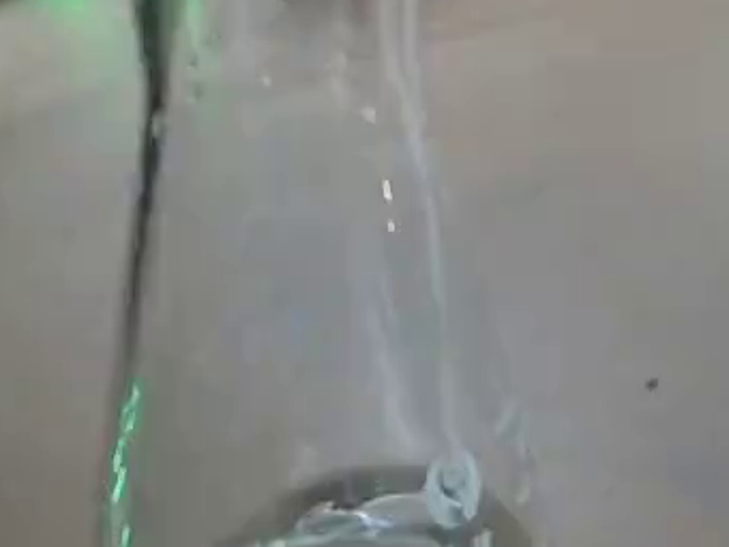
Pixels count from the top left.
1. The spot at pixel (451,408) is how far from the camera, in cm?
27.1 cm
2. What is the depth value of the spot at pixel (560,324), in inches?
11.2 in
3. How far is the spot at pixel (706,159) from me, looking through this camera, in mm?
324 mm
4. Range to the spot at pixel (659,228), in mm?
304 mm
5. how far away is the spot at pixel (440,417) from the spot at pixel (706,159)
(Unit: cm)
15.3 cm
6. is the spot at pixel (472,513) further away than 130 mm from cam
Yep
